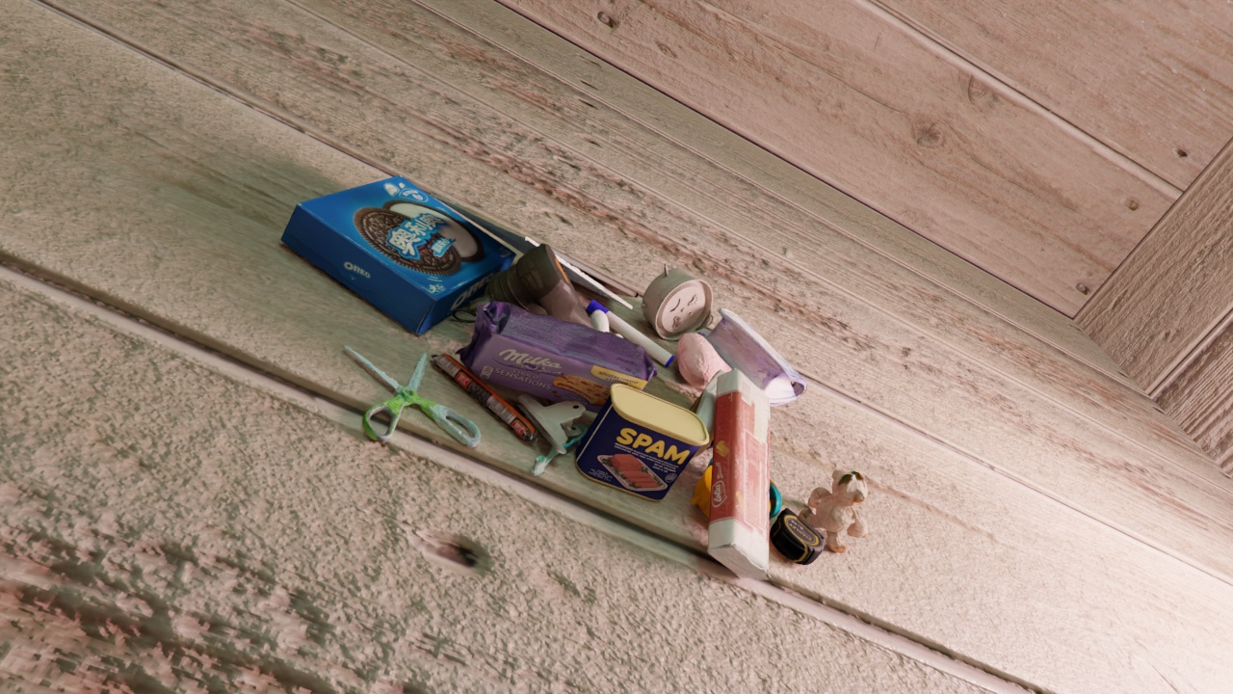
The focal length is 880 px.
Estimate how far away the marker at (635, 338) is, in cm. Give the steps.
Opposite edges: (586, 308), (670, 366)
Actual size parallel to the image plane: about 14.5 cm
Size in pixels = sqrt((670 - 586)^2 + (366 - 308)^2) = 102 px
Depth = focal length * actual size / size in pixels = 880 * 14.5 / 102 = 125.1 cm
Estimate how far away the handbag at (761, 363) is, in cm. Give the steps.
Opposite edges: (716, 323), (797, 398)
Actual size parallel to the image plane: about 16.7 cm
Size in pixels = sqrt((797 - 716)^2 + (398 - 323)^2) = 110 px
Depth = focal length * actual size / size in pixels = 880 * 16.7 / 110 = 133.6 cm
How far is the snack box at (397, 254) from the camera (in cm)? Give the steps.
Opposite edges: (317, 198), (470, 302)
Actual size parallel to the image plane: about 22.7 cm
Size in pixels = sqrt((470 - 317)^2 + (302 - 198)^2) = 185 px
Depth = focal length * actual size / size in pixels = 880 * 22.7 / 185 = 108.0 cm
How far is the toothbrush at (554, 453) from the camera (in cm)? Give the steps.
Opposite edges: (531, 472), (586, 425)
Actual size parallel to the image plane: about 7.8 cm
Size in pixels = sqrt((586 - 531)^2 + (472 - 425)^2) = 72 px
Depth = focal length * actual size / size in pixels = 880 * 7.8 / 72 = 95.3 cm
